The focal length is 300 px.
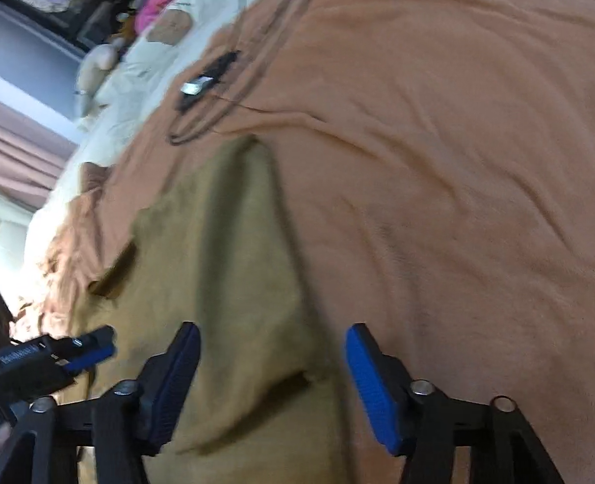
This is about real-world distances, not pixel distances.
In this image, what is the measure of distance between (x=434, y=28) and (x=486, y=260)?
0.21 meters

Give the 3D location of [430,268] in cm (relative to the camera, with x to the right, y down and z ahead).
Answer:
(6.8, 1.3, 14.9)

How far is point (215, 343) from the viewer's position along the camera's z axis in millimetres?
220

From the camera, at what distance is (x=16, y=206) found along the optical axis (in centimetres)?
125.8

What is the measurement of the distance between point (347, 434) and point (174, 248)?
0.833 ft

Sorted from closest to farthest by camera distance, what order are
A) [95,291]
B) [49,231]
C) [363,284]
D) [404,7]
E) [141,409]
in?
[141,409], [363,284], [404,7], [95,291], [49,231]

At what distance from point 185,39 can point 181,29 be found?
0.09 m

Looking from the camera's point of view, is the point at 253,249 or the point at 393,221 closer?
the point at 393,221

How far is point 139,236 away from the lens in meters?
0.37

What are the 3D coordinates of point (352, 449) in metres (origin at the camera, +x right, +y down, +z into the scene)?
(0.029, 0.101, 0.128)

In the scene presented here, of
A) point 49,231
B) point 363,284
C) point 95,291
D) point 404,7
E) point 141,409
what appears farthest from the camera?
point 49,231

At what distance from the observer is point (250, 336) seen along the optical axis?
200 mm

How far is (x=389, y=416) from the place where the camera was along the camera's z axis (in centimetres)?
7.1

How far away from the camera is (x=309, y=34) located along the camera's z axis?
31.3 centimetres

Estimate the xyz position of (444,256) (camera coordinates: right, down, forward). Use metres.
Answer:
(0.074, 0.007, 0.147)

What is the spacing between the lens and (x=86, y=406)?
67mm

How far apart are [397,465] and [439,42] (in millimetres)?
286

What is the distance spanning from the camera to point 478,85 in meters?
0.17

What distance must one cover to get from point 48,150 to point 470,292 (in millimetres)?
1748

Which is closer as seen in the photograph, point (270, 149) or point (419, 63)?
point (419, 63)

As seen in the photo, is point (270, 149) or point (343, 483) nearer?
point (343, 483)

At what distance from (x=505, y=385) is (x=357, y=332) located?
0.243 feet

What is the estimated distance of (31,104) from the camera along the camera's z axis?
3.306ft
